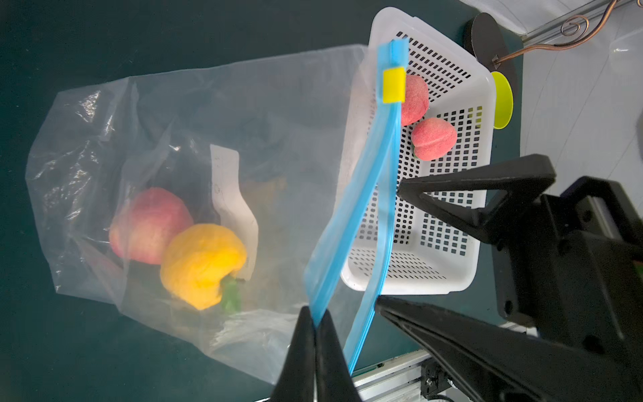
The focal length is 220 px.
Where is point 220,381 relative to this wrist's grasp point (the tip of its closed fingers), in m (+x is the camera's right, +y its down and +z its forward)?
(-0.136, 0.191, 0.217)

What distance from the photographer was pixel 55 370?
0.801 ft

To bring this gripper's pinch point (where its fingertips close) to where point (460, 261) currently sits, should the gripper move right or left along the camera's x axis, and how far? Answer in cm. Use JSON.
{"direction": "right", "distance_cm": 23.8}

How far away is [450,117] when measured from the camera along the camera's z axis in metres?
0.420

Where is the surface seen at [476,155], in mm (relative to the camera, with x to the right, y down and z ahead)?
(270, -64, 385)

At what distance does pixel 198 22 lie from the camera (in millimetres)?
288

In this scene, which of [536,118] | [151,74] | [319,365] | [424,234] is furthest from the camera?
[536,118]

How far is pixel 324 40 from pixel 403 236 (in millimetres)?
350

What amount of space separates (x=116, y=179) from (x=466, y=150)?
1.683 ft

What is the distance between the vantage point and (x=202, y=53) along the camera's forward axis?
29.1cm

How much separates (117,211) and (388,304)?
0.971ft

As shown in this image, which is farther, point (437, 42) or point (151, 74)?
point (437, 42)

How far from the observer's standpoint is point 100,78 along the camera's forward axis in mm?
251

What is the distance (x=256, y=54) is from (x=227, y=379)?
431mm

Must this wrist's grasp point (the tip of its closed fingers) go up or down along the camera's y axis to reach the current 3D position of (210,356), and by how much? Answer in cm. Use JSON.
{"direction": "down", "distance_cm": 15.4}

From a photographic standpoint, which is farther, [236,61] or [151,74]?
[236,61]

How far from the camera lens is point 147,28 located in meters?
0.267

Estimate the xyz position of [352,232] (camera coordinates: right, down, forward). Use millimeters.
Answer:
(13, 14, 91)

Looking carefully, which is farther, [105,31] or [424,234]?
[424,234]

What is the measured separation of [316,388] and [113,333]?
32.9 cm

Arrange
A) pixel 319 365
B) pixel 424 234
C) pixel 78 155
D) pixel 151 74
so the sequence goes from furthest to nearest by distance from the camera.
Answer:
pixel 424 234 → pixel 151 74 → pixel 78 155 → pixel 319 365

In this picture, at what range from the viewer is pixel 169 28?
0.905ft

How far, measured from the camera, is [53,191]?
23.2 cm

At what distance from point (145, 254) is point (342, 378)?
0.962 ft

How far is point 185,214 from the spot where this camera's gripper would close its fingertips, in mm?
251

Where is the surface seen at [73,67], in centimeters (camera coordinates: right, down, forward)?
(-26.5, -12.9, 24.2)

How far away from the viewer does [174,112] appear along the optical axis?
0.277 m
